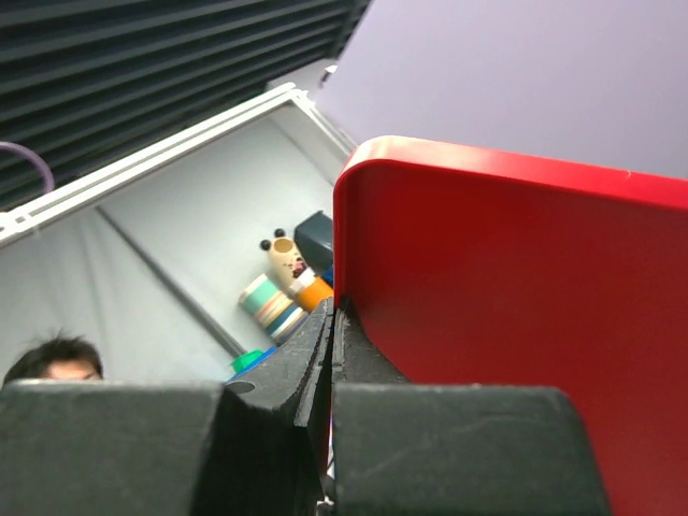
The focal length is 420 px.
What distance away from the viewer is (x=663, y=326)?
118 millimetres

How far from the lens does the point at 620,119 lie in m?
0.570

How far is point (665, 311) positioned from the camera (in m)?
0.116

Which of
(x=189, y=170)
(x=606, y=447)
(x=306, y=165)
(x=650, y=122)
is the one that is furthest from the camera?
(x=306, y=165)

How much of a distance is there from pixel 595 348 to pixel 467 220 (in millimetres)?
60

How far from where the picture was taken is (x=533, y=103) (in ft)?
2.070

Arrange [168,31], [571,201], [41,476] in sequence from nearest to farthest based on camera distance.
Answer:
[41,476], [571,201], [168,31]

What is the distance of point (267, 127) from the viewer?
4.226 m

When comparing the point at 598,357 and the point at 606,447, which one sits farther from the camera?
the point at 606,447

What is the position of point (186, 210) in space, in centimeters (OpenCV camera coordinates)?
(-140.8, -38.7, 358.9)

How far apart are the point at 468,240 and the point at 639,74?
585 mm

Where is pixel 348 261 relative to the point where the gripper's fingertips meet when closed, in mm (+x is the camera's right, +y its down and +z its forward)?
(4, -17, -18)

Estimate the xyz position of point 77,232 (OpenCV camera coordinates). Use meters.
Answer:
(-2.192, -0.183, 3.351)

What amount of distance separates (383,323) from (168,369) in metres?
3.459

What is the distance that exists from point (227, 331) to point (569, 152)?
10.158 feet

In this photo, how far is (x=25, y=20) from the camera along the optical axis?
4.781 feet

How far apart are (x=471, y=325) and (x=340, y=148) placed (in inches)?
30.41

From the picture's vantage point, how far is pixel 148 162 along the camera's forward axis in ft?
2.148

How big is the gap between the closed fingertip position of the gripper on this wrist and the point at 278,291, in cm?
318.0

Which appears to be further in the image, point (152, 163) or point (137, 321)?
point (137, 321)

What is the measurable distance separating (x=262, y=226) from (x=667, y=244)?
3794mm

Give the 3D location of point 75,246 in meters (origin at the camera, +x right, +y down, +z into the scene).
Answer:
(-2.171, -0.070, 3.292)

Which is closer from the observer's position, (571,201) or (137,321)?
(571,201)

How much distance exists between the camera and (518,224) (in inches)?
4.34

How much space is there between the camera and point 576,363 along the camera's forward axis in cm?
13.4

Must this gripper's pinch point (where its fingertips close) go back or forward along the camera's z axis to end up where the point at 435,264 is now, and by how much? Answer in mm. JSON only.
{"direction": "back", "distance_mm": 24}

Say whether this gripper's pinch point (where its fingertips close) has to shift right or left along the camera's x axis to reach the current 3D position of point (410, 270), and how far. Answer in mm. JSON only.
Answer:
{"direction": "right", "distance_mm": 23}
